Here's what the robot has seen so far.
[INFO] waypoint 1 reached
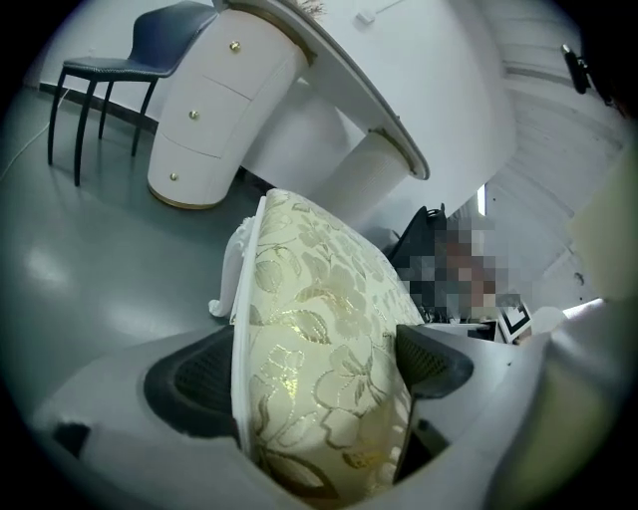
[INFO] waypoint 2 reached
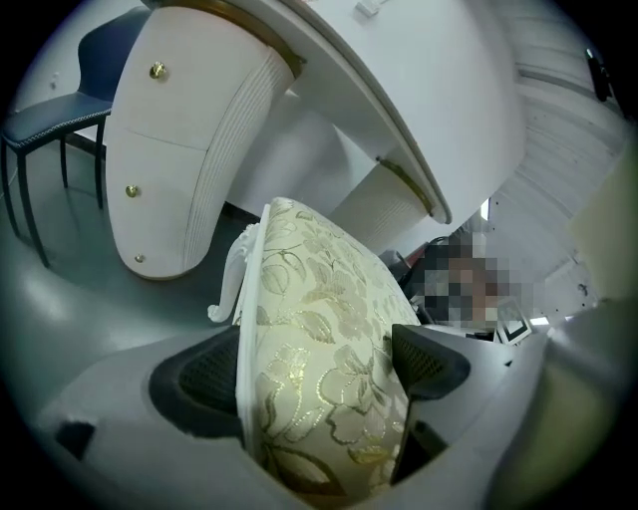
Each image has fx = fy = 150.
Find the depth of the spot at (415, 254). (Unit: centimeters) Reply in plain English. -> Maybe 145.5 centimetres.
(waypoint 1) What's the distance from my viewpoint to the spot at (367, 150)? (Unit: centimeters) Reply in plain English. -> Depth: 56.1 centimetres.
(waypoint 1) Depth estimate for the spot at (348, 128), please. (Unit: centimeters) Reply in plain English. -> The camera is 76.7 centimetres from the spot at (348, 128).
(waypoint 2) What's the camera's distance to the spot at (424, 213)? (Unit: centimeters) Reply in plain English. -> Around 47.6 centimetres.
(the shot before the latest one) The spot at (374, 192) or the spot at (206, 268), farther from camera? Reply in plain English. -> That's the spot at (374, 192).
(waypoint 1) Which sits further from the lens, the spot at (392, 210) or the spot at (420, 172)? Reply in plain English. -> The spot at (392, 210), it's more distant.
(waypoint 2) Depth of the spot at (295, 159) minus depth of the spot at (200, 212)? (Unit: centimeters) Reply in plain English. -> 34.4 centimetres more distance.
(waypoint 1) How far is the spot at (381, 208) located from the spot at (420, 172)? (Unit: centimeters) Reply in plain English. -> approx 78.4 centimetres
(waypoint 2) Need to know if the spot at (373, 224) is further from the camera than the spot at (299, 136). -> No
